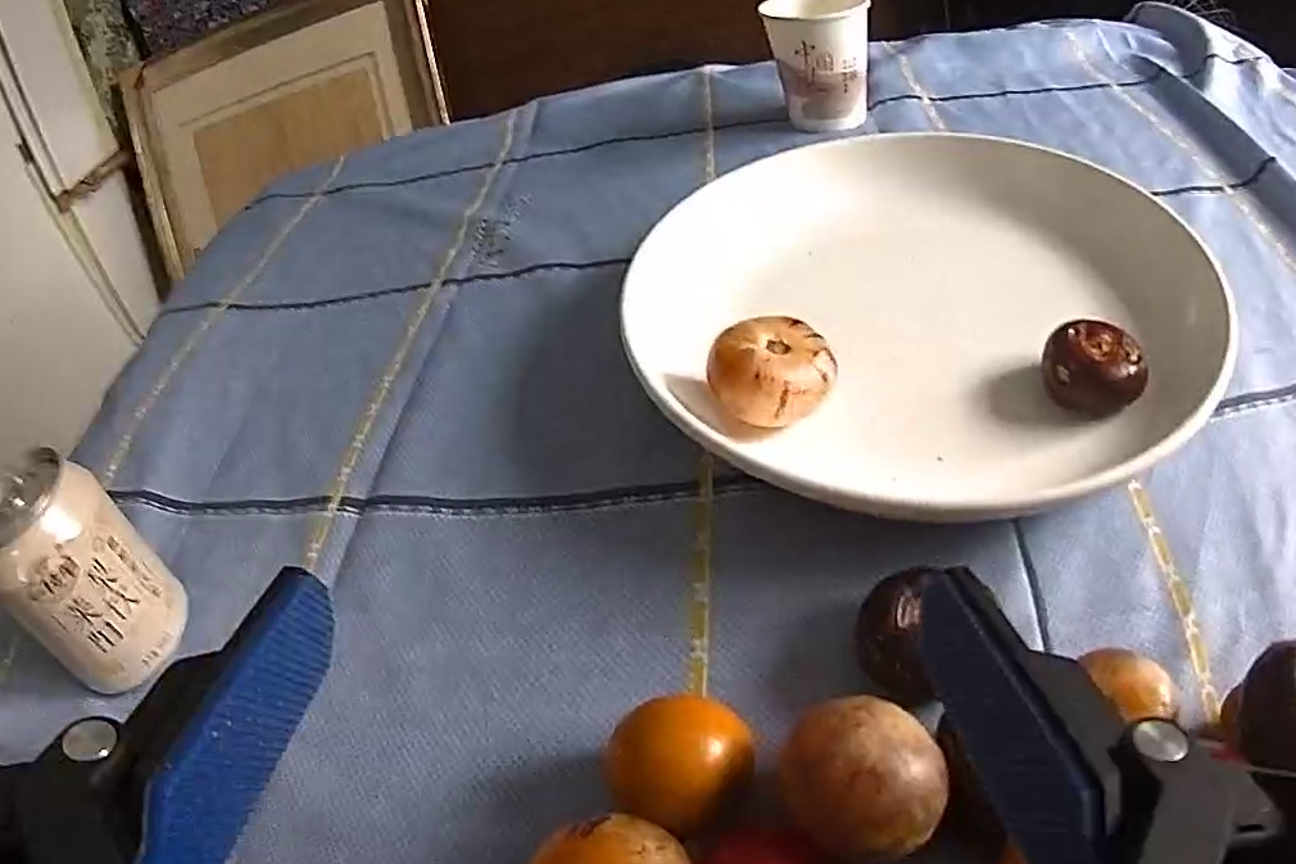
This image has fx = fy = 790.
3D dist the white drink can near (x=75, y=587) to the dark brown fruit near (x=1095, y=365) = 36.9 cm
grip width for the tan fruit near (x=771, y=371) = 4.5 cm
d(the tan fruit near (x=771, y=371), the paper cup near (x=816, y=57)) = 28.2 cm
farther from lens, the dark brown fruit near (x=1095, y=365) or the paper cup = the paper cup
